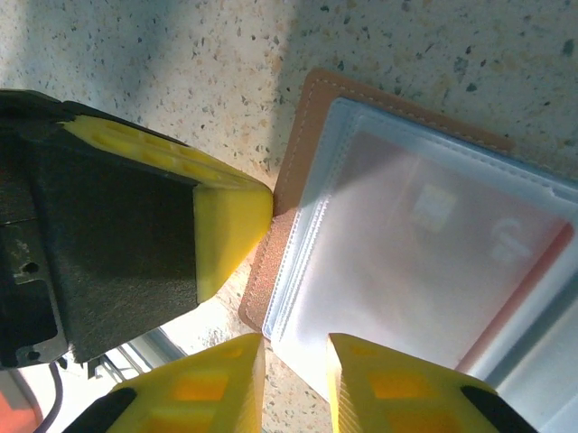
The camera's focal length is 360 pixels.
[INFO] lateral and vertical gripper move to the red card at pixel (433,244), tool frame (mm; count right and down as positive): (35, -28)
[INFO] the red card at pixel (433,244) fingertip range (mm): 45
